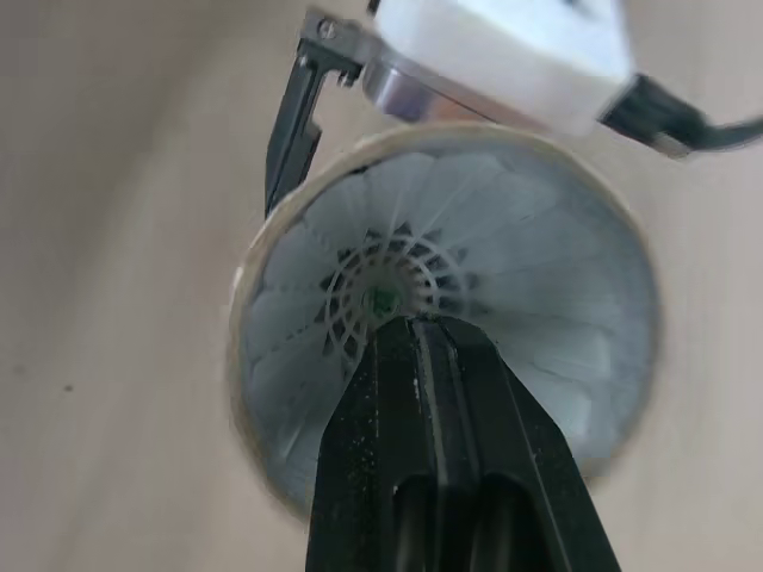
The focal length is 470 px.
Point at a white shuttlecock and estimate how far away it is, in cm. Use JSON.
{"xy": [475, 223], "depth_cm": 10.9}
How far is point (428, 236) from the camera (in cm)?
11.6
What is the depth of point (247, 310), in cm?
7.6
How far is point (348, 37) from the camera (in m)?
0.123
